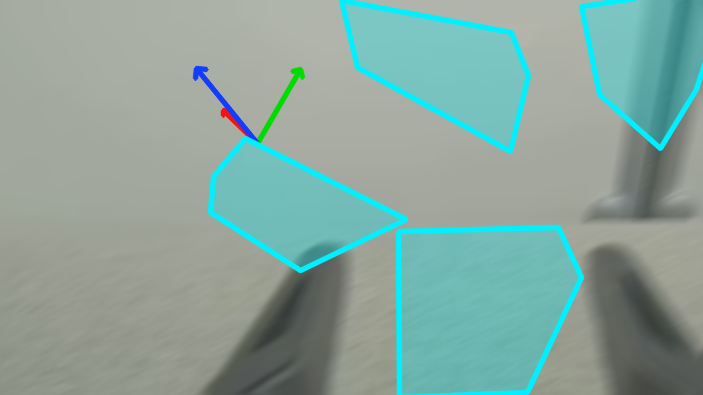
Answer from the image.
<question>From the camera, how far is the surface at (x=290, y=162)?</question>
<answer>around 0.602 metres</answer>
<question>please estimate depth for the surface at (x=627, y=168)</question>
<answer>around 0.579 metres</answer>
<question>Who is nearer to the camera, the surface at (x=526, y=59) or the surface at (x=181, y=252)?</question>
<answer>the surface at (x=181, y=252)</answer>
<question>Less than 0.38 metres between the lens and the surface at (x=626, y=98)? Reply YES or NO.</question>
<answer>NO</answer>
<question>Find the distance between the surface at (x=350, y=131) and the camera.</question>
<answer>around 0.584 metres</answer>
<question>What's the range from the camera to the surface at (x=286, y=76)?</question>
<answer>around 0.568 metres</answer>
